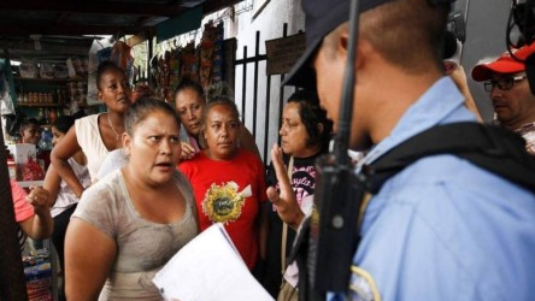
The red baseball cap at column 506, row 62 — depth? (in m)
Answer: Estimated at 1.315 metres.
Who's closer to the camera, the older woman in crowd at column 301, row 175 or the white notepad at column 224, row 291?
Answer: Going with the white notepad.
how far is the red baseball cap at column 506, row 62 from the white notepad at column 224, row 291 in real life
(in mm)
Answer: approx 1188 millimetres
